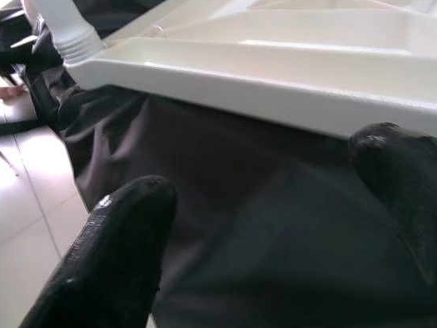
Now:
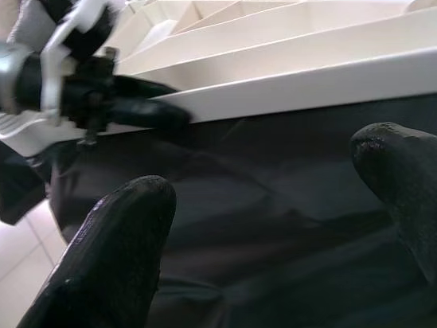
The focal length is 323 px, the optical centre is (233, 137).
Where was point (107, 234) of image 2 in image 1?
on the gripper
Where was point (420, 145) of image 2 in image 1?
on the gripper
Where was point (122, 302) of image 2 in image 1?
on the gripper
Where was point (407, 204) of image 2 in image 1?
on the gripper
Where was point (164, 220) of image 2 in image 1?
on the gripper
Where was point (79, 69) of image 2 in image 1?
moved
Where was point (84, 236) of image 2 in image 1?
on the gripper
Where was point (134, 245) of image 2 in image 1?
on the gripper
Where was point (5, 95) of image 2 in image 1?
moved
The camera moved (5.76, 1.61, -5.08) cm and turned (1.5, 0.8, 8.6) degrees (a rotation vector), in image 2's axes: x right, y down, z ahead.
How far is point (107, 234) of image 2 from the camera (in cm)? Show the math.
Same point in image 1: it moves with the camera, so can't triangulate
Depth by eye ≈ 6.7 cm
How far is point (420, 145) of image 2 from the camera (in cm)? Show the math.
Same point in image 1: it moves with the camera, so can't triangulate
Depth by eye ≈ 7.7 cm
